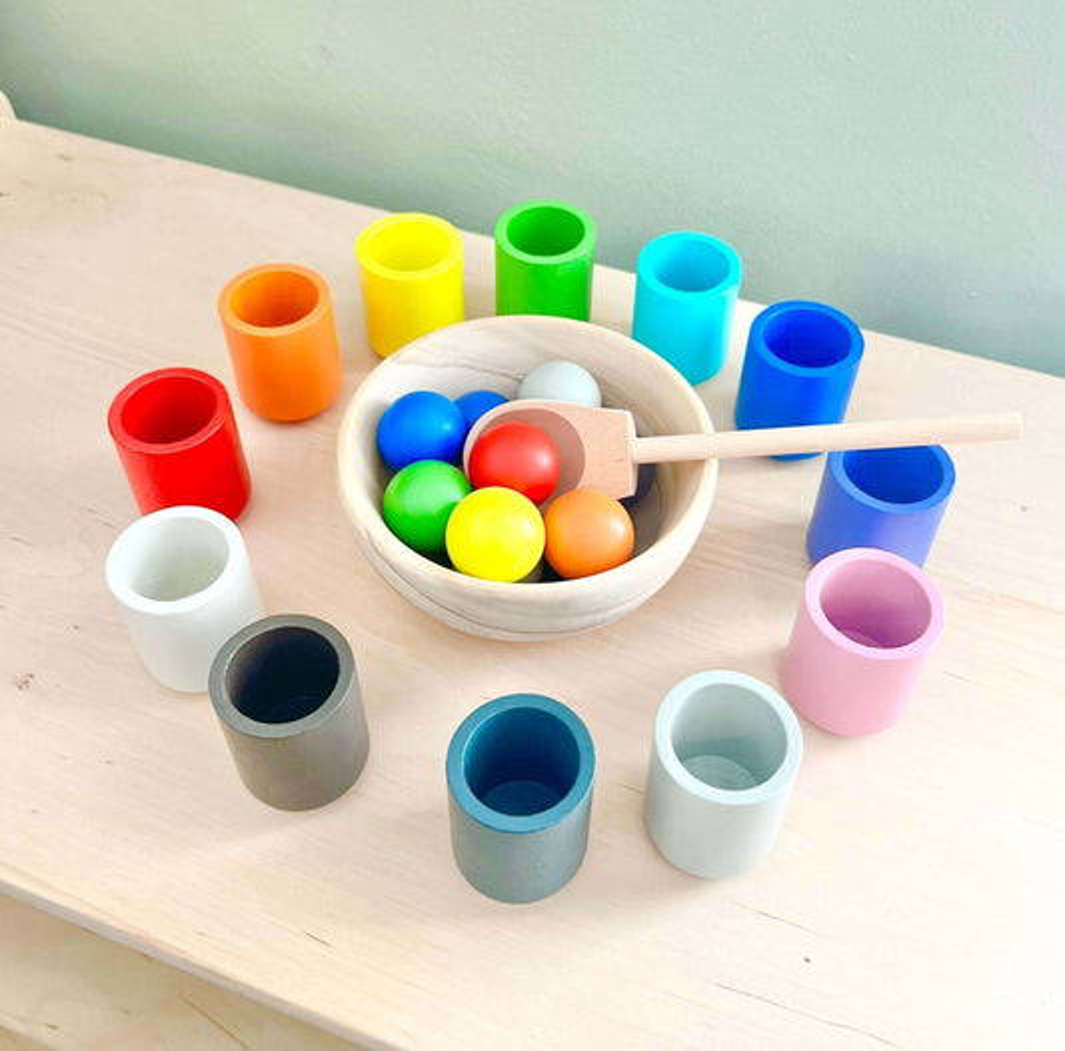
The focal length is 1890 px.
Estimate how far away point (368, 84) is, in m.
0.731
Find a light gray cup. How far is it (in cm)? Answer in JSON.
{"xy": [720, 772], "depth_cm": 54.8}
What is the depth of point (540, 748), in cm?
53.2
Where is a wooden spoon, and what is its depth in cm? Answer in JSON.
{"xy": [624, 452], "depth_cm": 57.3}
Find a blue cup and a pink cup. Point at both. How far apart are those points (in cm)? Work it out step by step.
Blue cup: at (520, 796), depth ≈ 54.4 cm
Pink cup: at (860, 640), depth ≈ 56.9 cm
Gap across the image ≈ 11.1 cm
Depth gap = 56.9 - 54.4 = 2.5 cm
Total distance = √(gap across the image² + depth gap²) = √(11.1² + 2.5²) = 11.4 cm
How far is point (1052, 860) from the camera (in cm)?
52.8
